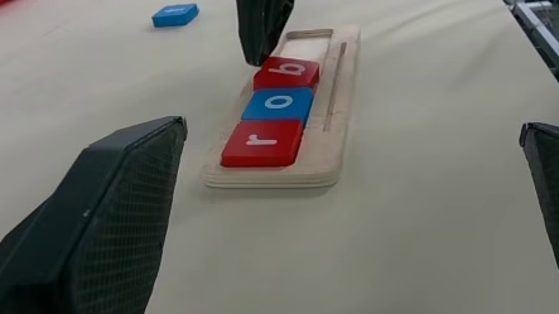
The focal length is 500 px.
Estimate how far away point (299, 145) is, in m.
0.222
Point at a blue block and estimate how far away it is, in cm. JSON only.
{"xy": [176, 15], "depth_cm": 42.6}
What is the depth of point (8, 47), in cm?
44.5
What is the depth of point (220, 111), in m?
0.279
